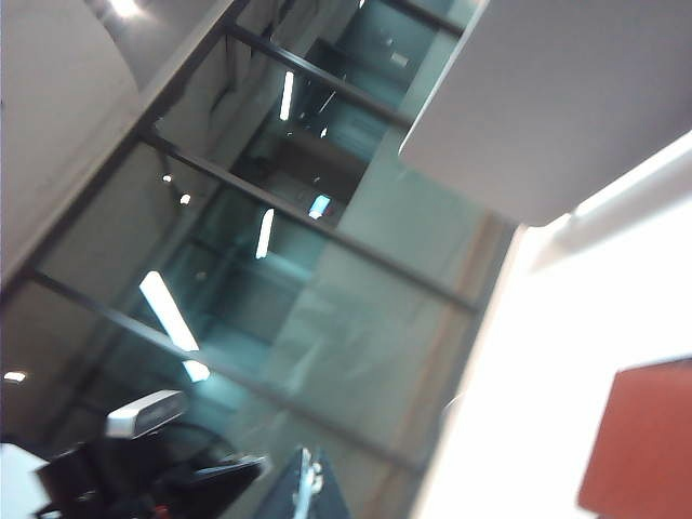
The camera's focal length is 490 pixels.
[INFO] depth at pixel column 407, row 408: 9.2 feet
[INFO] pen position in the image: not in view
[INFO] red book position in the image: column 643, row 443
